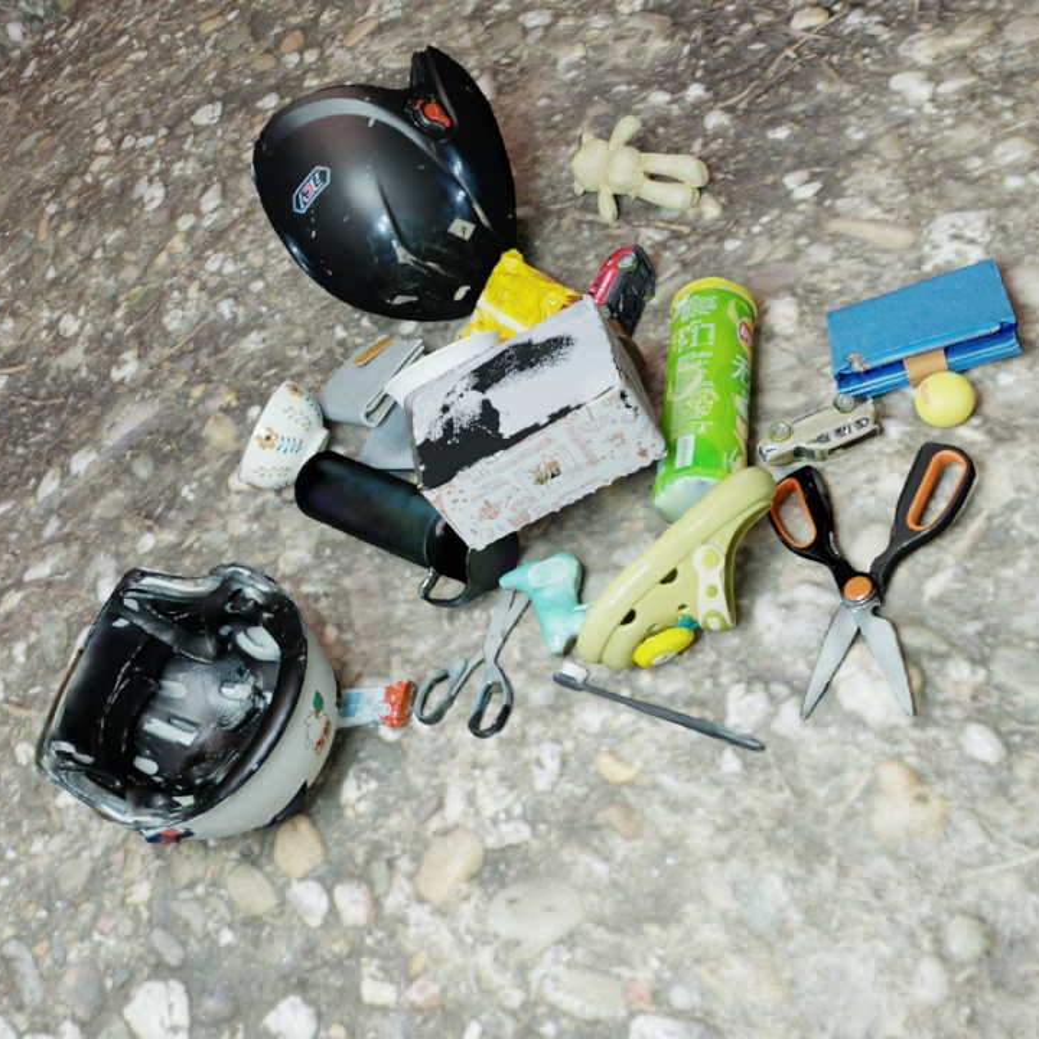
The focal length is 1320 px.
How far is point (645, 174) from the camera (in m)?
1.275
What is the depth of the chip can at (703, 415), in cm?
106.0
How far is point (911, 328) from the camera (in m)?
0.994
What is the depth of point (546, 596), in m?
1.029
